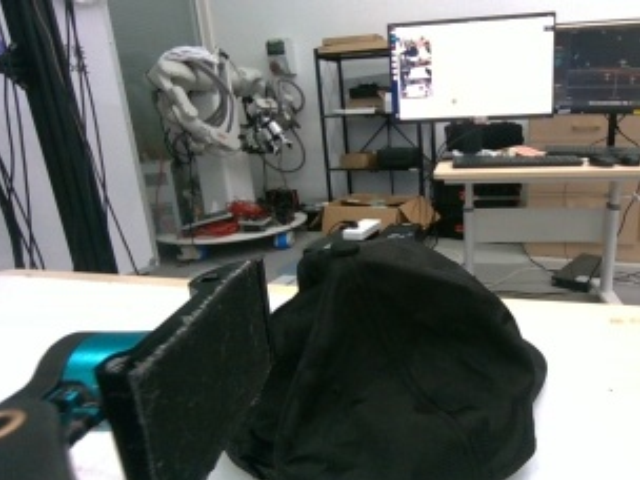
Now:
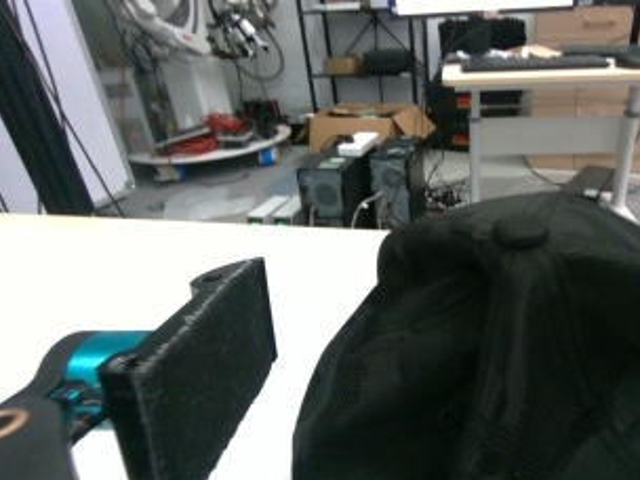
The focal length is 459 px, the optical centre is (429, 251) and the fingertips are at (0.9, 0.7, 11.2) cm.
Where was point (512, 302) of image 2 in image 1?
[330, 283]
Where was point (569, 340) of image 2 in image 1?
[374, 312]
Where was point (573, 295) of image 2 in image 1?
[372, 285]
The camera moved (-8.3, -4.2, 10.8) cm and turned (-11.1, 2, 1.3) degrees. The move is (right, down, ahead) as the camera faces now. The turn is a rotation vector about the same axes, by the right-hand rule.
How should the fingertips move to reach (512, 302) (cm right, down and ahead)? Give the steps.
Same point in image 1: (330, 283)
Lens distortion: small
With the camera's turn undone = (330, 283) rotated by (11.1, -2, -1.3) degrees = (312, 196)
Parallax in x = 312 - 512 = -200 px
Pixels from centre = 312 - 429 = -117 px
Depth = (focal length * move right - pixels from centre * move ahead) / parallax = (459 * (-8.3) - (-117) * 10.8) / (-200) = (-3809.7 - (-1263.6)) / (-200) = -2546.1 / (-200) = 12.7 cm
Right of the camera = (x - centre x) * depth / focal length = (512 - 429) * 12.7 / 459 = 2.3 cm
Down from the camera = (y - centre y) * depth / focal length = (302 - 251) * 12.7 / 459 = 1.4 cm
From the fingertips = (right, down, depth) - fingertips = (2.3, 1.4, 12.7) - (0.9, 0.7, 11.2) = (1.4, 0.7, 1.5) cm
If I closed now, would that point be between the fingertips? maybe
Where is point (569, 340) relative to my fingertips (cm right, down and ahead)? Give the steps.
Same point in image 1: (374, 312)
Lens distortion: small
With the camera's turn undone = (374, 312) rotated by (11.1, -2, -1.3) degrees = (358, 224)
Parallax in x = 358 - 569 = -211 px
Pixels from centre = 358 - 429 = -71 px
Depth = (focal length * move right - pixels from centre * move ahead) / parallax = (459 * (-8.3) - (-71) * 10.8) / (-211) = (-3809.7 - (-766.8)) / (-211) = -3042.9 / (-211) = 14.4 cm
Right of the camera = (x - centre x) * depth / focal length = (569 - 429) * 14.4 / 459 = 4.4 cm
Down from the camera = (y - centre y) * depth / focal length = (340 - 251) * 14.4 / 459 = 2.8 cm
From the fingertips = (right, down, depth) - fingertips = (4.4, 2.8, 14.4) - (0.9, 0.7, 11.2) = (3.5, 2.1, 3.2) cm
If I closed now, would that point be between the fingertips? no
